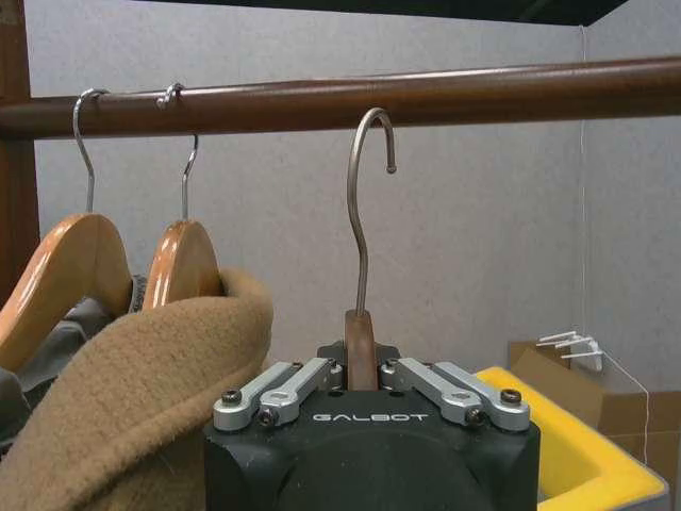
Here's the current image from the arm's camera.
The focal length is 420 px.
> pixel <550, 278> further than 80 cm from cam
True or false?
True
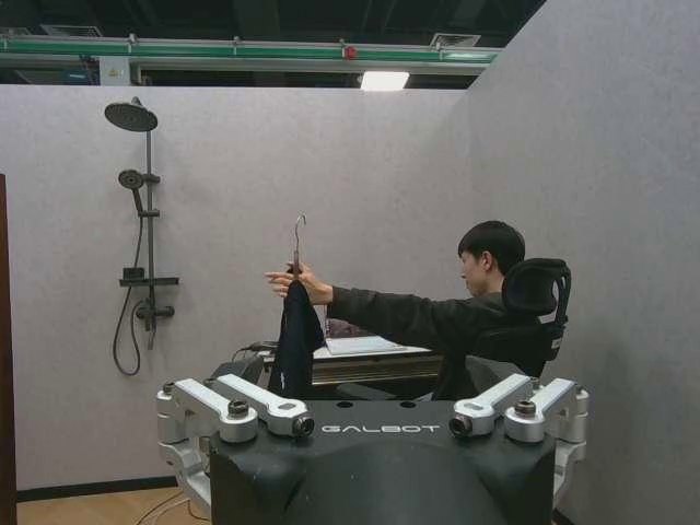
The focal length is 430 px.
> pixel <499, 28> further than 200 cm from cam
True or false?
True
